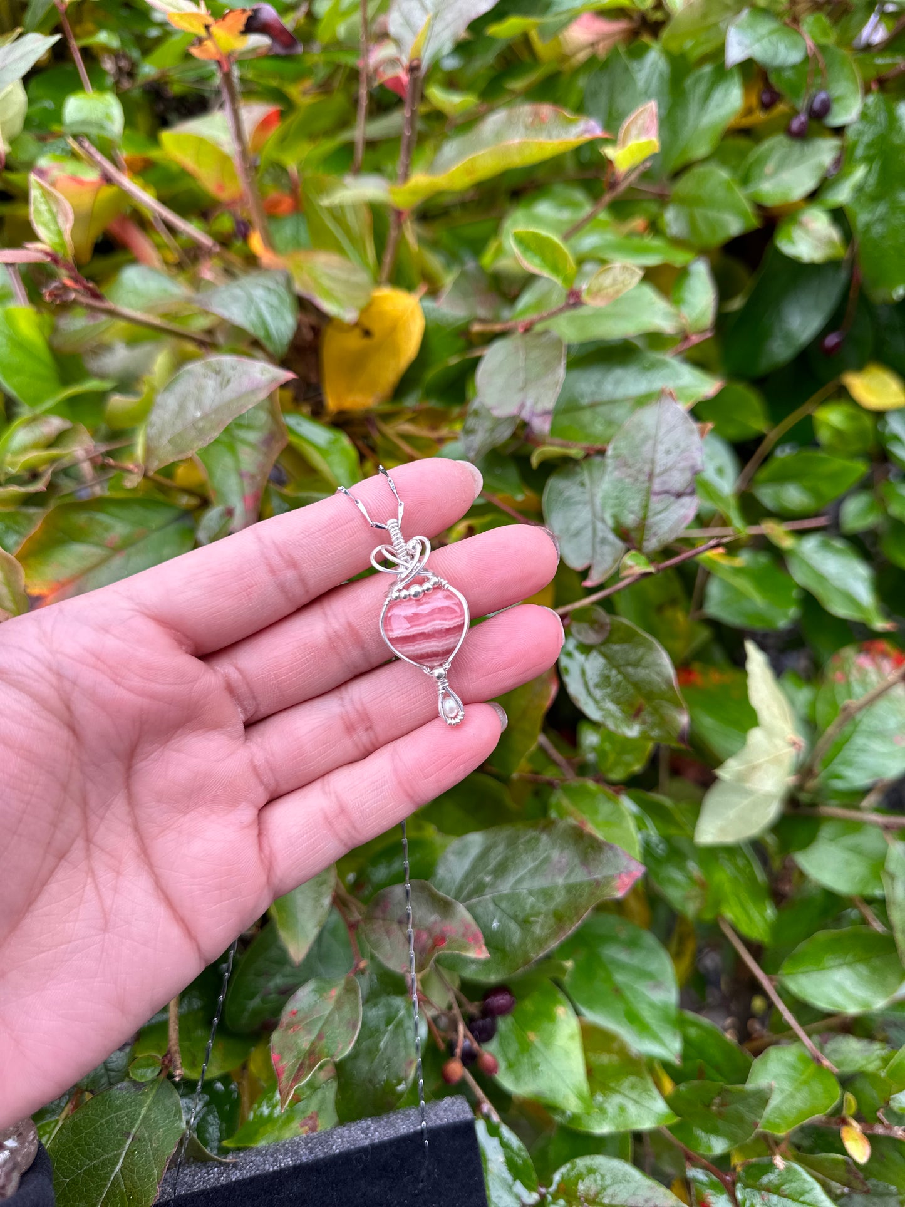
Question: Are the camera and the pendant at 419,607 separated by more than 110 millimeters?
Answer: yes

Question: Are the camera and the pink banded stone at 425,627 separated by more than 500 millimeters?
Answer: no

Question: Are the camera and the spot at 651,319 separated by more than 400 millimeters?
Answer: no

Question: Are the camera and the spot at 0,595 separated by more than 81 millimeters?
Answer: yes

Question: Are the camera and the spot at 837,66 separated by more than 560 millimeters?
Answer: no

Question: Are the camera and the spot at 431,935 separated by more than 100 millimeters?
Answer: yes

